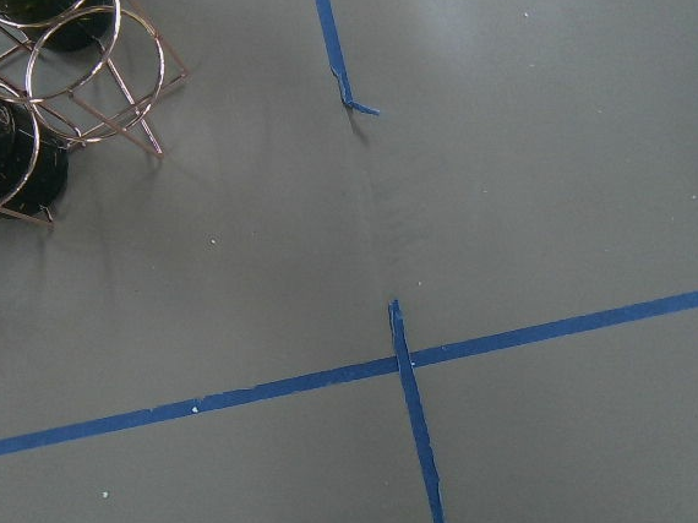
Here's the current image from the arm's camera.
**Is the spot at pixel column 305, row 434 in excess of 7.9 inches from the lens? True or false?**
true

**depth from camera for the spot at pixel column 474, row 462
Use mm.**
Somewhere near 355 millimetres.

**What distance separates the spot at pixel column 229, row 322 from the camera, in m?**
0.374 metres from the camera.

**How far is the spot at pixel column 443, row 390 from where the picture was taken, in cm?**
36.1 centimetres, roughly.

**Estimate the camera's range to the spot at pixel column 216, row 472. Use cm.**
Approximately 36.2 centimetres.

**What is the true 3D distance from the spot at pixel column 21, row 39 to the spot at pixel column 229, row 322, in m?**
Estimated: 0.258 metres.

